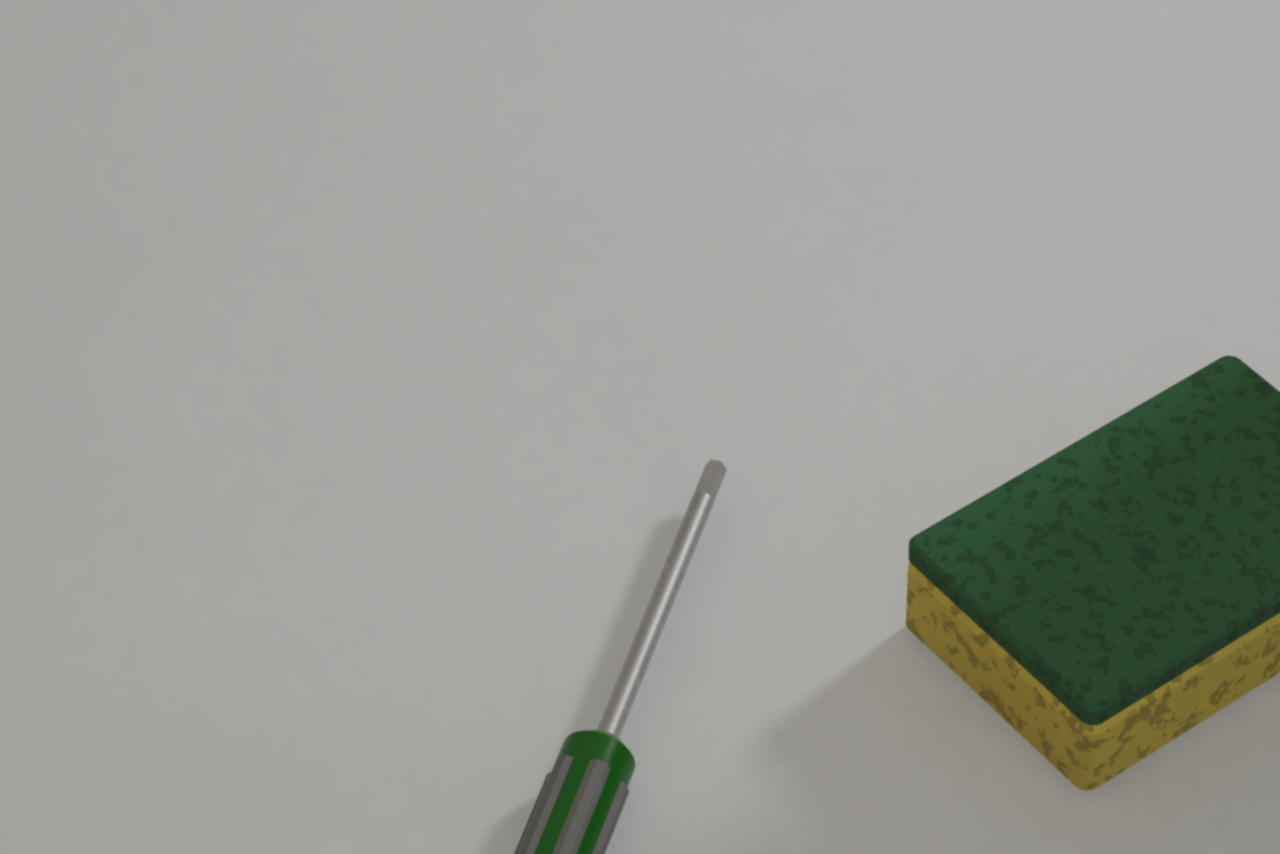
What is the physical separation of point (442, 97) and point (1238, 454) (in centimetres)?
22.3

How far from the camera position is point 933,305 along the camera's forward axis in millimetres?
877

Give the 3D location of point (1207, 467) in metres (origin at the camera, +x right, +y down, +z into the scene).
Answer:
(0.115, 0.008, 0.805)

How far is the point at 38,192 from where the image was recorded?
0.909 m

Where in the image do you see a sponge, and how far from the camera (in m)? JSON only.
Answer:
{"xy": [1118, 577], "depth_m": 0.784}

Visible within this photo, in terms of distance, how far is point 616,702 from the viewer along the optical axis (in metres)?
0.786

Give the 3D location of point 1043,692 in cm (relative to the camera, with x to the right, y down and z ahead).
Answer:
(7.8, 5.2, 77.4)

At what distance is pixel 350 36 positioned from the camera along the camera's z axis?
3.102 feet

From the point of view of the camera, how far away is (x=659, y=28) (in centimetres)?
94.5

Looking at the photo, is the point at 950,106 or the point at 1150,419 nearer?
the point at 1150,419

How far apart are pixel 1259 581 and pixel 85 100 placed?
12.24 inches

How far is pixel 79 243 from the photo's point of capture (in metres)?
0.897

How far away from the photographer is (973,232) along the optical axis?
89.3 cm

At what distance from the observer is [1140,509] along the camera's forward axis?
2.614ft

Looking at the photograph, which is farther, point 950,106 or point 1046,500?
point 950,106

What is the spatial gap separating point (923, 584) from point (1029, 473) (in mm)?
33

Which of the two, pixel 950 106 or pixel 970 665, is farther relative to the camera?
pixel 950 106

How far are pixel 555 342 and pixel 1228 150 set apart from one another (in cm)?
16.4
